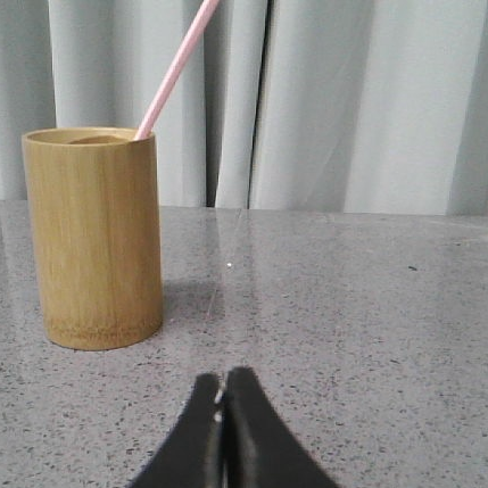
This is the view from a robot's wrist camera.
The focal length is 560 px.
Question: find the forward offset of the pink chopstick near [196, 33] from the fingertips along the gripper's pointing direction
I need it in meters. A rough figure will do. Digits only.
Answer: 0.27

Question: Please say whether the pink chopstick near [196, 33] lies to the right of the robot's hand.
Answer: no

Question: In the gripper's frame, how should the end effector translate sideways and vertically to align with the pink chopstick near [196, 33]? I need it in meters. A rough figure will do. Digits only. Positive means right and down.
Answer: (-0.02, -0.08)

